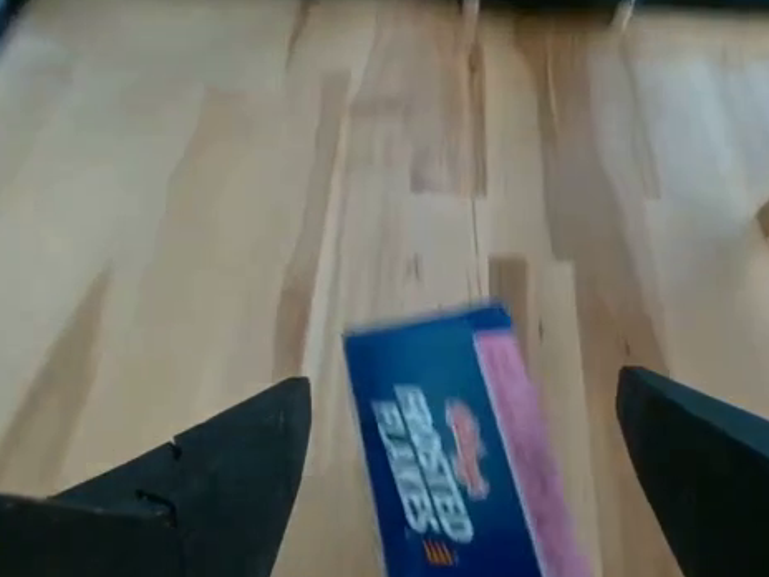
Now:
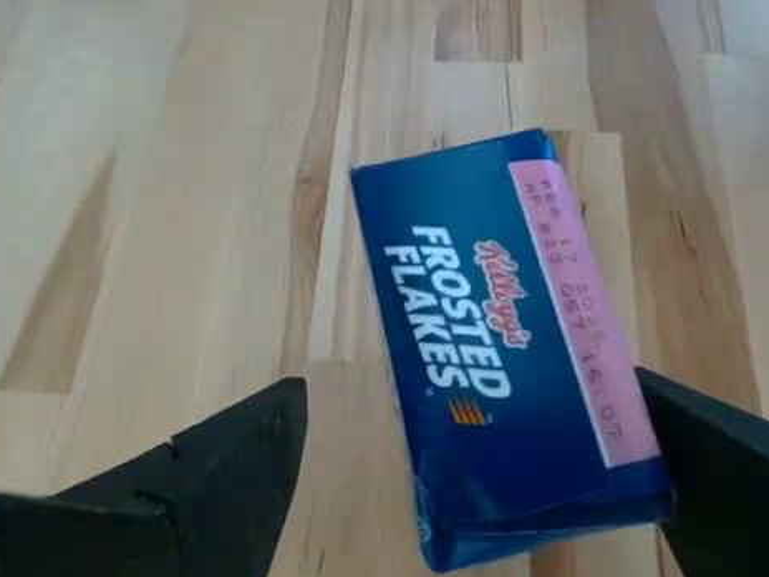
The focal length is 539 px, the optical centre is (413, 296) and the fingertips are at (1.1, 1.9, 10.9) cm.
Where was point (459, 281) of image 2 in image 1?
[432, 436]
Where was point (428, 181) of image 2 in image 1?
[408, 347]
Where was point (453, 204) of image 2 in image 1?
[432, 367]
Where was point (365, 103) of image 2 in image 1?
[347, 231]
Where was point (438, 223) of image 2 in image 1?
[415, 382]
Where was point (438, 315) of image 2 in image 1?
[415, 467]
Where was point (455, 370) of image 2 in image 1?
[429, 516]
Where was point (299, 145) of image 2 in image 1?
[285, 261]
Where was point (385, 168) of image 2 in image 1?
[373, 336]
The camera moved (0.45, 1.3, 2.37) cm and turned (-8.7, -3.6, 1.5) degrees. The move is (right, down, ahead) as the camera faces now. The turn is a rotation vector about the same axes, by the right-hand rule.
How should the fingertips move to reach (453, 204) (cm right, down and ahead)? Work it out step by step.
Match in image 1: (432, 367)
Lens distortion: small
Corrected for the turn = (432, 367) rotated by (8.7, 3.6, -1.5) degrees = (467, 284)
Parallax in y = 284 − 204 = 80 px
Pixels from centre = 284 − 296 = -12 px
Depth = (focal length × move down − pixels from centre × move ahead) / parallax = (539 × 1.3 − (-12) × 2.37) / 80 = (700.7 − (-28.44)) / 80 = 729.14 / 80 = 9.1 cm
Right of the camera = (x − centre x) × depth / focal length = (453 − 413) × 9.1 / 539 = 0.7 cm
Down from the camera = (y − centre y) × depth / focal length = (204 − 296) × 9.1 / 539 = -1.6 cm
Offset = (right, down, depth) − fingertips = (0.7, -1.6, 9.1) − (1.1, 1.9, 10.9) = (-0.4, -3.5, -1.8) cm
Between the fingers? no
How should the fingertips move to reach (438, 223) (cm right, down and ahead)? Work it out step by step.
Match in image 1: (415, 382)
Lens distortion: small
Corrected for the turn = (415, 382) rotated by (8.7, 3.6, -1.5) degrees = (450, 299)
Parallax in y = 299 − 223 = 76 px
Pixels from centre = 299 − 296 = 3 px
Depth = (focal length × move down − pixels from centre × move ahead) / parallax = (539 × 1.3 − 3 × 2.37) / 76 = (700.7 − 7.11) / 76 = 693.59 / 76 = 9.1 cm
Right of the camera = (x − centre x) × depth / focal length = (438 − 413) × 9.1 / 539 = 0.4 cm
Down from the camera = (y − centre y) × depth / focal length = (223 − 296) × 9.1 / 539 = -1.2 cm
Offset = (right, down, depth) − fingertips = (0.4, -1.2, 9.1) − (1.1, 1.9, 10.9) = (-0.7, -3.1, -1.8) cm
Between the fingers? no
